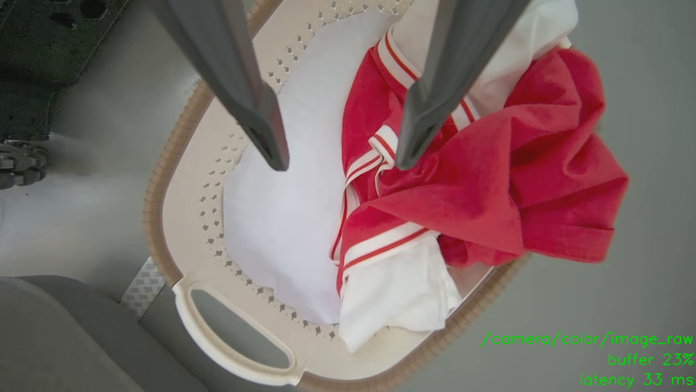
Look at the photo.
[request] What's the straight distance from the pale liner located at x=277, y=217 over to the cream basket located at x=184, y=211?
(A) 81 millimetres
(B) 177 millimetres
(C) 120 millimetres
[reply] A
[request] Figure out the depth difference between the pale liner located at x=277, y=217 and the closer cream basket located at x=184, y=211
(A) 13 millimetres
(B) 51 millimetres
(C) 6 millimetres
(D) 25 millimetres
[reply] B
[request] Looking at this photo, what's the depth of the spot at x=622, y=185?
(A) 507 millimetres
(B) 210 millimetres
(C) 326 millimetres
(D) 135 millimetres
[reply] D
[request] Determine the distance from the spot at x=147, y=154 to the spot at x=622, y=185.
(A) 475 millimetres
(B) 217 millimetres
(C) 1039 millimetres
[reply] A
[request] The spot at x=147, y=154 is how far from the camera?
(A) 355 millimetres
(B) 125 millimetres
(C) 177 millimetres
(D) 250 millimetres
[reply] A
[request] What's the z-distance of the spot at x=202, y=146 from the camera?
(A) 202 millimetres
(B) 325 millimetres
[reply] A
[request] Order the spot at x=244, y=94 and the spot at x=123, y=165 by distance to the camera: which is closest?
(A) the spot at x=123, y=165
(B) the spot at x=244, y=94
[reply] B
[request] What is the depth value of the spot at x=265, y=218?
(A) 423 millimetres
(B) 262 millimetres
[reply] B
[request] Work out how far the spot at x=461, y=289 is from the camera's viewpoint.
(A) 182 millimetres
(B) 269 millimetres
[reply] A
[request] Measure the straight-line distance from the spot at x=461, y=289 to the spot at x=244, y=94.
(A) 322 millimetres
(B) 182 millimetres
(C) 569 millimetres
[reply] B
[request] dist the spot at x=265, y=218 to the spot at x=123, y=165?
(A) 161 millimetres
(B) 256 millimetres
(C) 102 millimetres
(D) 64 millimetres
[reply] B
